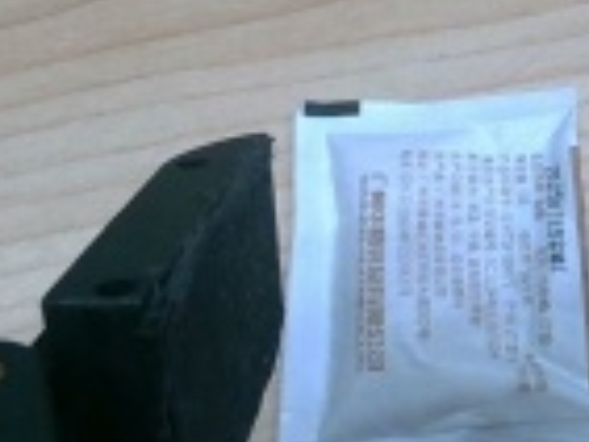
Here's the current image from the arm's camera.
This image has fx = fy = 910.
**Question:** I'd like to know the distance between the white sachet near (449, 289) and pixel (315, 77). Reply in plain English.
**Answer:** The segment joining the white sachet near (449, 289) and pixel (315, 77) has a length of 52 millimeters.

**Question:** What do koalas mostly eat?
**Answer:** Koalas mostly eat eucalyptus leaves.

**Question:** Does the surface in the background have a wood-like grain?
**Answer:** Yes, it has a light wood-like grain.

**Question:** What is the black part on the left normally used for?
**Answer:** Gripping and holding objects

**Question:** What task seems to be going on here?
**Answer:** Picking up or placing a small packet

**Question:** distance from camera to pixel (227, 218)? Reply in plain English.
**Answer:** From the viewpoint of this photo, pixel (227, 218) is 93 millimeters away.

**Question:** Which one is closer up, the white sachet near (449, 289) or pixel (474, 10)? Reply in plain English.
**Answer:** Looking at the white sachet near (449, 289) and pixel (474, 10), the camera sits closer to the white sachet near (449, 289).

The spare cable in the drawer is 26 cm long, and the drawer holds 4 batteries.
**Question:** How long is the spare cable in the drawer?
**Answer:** 26 cm

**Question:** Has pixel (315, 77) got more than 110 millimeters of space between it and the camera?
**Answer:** yep

